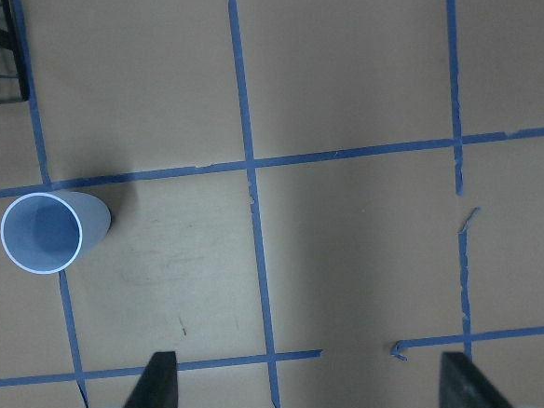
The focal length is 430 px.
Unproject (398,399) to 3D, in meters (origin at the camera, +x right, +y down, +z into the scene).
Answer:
(0.156, 0.242, 0.533)

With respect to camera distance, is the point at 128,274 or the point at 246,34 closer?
the point at 246,34

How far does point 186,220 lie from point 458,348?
364 mm

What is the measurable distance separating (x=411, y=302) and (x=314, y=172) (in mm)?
195

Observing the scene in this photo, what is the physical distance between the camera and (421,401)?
53.3 centimetres

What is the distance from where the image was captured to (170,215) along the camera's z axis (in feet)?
1.670

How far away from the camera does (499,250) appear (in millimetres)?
510

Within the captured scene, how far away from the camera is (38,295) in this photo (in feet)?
1.714

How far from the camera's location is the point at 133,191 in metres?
0.506

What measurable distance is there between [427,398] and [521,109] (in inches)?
14.26

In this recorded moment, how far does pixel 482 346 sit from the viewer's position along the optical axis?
1.719ft

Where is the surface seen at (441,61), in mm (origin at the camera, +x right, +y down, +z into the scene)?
(189, -160, 485)

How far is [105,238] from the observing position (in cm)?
51.3

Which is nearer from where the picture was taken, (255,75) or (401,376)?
(255,75)

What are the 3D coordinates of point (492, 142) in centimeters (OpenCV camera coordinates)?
(25.2, -7.0, 49.5)

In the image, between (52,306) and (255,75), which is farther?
(52,306)

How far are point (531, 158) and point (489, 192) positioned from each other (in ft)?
0.197

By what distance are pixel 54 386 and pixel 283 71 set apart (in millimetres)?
474

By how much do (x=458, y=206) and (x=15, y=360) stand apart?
569 mm

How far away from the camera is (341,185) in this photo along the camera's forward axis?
50.3 cm

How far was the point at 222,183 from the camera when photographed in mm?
503
